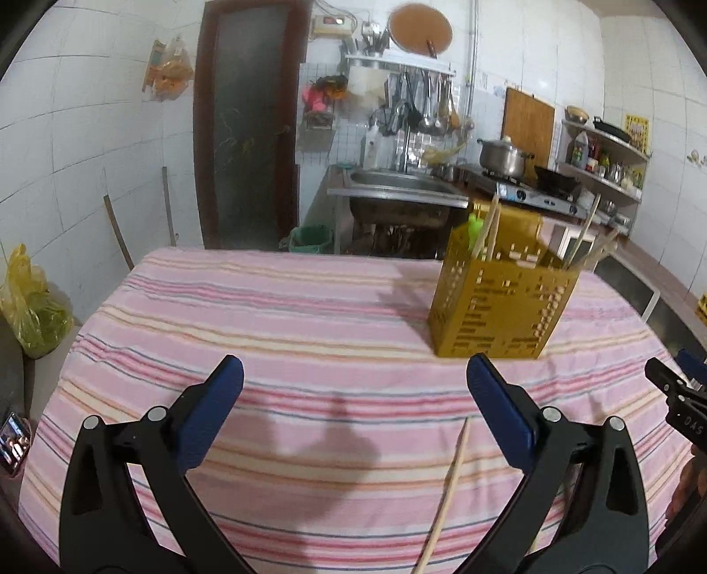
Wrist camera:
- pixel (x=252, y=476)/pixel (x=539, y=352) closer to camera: pixel (x=252, y=476)
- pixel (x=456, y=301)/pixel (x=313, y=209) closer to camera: pixel (x=456, y=301)
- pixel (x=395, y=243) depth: 1.46 m
